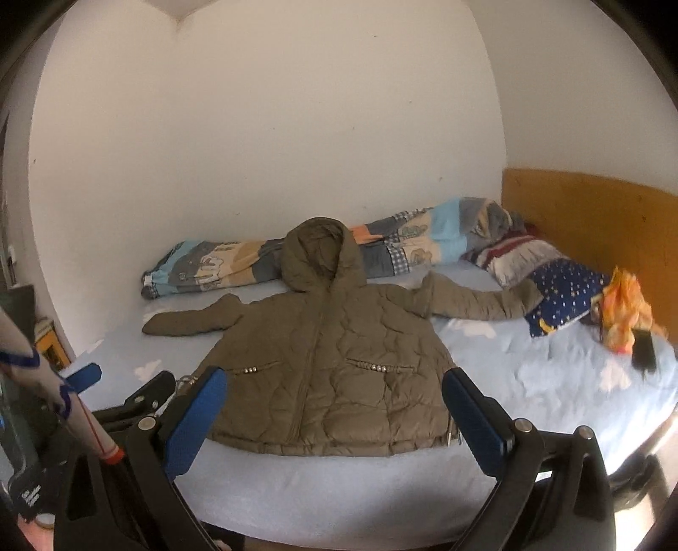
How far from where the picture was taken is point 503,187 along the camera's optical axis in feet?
3.91

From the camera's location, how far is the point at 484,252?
91.5cm

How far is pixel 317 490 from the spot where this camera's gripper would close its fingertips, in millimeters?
281

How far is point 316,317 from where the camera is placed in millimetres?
666

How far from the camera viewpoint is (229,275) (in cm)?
102.4

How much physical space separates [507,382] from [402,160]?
120.8cm

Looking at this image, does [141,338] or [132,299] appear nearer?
[141,338]

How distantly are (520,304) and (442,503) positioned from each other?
556 mm

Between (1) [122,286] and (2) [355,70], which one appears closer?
(1) [122,286]

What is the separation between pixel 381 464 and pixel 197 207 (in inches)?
64.46

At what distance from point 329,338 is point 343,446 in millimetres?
267

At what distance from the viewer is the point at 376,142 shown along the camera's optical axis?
119.8 cm

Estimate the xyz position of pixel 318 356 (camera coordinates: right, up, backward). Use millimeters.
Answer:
(-33, -126, -507)

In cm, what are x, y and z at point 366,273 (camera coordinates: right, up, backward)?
(11.4, 6.9, -93.9)

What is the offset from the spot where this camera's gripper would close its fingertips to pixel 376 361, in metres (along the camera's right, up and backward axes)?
(0.075, -0.091, -0.336)

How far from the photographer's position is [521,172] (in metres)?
0.98

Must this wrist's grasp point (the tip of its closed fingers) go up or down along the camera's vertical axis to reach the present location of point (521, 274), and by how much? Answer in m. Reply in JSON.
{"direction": "up", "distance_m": 0.095}

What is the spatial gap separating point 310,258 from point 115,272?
0.90 metres

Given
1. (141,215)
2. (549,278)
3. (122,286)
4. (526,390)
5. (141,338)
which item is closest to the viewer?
(526,390)

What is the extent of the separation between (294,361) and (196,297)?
730 mm

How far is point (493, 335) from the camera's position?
0.53m

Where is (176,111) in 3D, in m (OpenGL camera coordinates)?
(-0.988, 1.129, -1.098)

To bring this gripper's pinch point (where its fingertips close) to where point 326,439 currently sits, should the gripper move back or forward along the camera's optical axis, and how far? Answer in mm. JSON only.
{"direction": "forward", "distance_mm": 189}

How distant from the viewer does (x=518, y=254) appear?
0.78m

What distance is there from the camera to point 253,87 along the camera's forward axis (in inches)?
42.49

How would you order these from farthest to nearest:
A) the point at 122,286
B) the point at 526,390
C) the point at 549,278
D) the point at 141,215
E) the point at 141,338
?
1. the point at 141,215
2. the point at 122,286
3. the point at 141,338
4. the point at 549,278
5. the point at 526,390

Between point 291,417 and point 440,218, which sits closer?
point 291,417
